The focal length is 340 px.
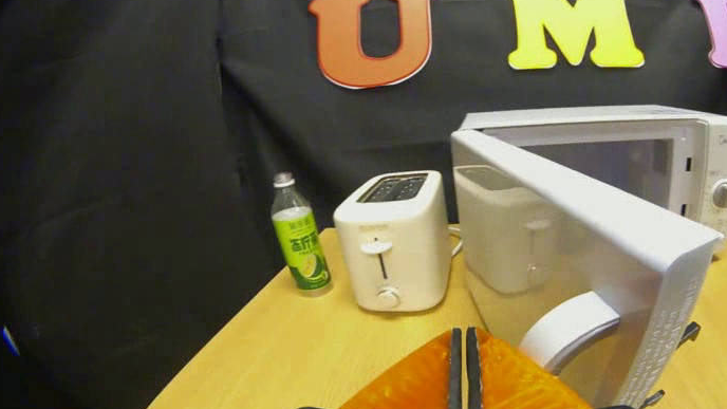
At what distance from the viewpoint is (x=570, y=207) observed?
12.6 centimetres

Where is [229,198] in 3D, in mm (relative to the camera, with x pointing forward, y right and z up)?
(805, -340, 12)

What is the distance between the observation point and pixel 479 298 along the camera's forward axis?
0.358 metres

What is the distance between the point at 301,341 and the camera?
39.1cm

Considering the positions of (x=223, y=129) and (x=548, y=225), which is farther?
(x=223, y=129)

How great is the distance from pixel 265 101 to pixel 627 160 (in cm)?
76.8

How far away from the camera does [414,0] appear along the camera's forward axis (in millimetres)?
628

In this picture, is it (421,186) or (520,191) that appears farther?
(421,186)

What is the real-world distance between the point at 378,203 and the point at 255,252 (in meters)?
0.561

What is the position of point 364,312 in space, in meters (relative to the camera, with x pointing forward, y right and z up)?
(0.440, -0.007, -0.164)

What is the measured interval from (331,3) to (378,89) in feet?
0.922

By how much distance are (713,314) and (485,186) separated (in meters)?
0.331

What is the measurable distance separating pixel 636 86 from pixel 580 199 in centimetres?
71.4

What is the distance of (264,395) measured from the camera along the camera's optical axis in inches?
11.81

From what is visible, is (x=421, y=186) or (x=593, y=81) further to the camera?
(x=593, y=81)

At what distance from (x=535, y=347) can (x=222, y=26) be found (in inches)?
38.49

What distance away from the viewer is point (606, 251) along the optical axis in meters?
0.101

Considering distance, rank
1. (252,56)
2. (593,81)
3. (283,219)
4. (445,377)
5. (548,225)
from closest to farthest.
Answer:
(445,377) < (548,225) < (283,219) < (593,81) < (252,56)

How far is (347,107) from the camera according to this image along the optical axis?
2.402 feet

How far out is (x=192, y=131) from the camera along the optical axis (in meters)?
0.714

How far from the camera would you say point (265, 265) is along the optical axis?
0.888m

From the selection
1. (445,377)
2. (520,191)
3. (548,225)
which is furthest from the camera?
(520,191)

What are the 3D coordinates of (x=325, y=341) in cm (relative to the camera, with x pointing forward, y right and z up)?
(38.6, -5.7, -18.8)
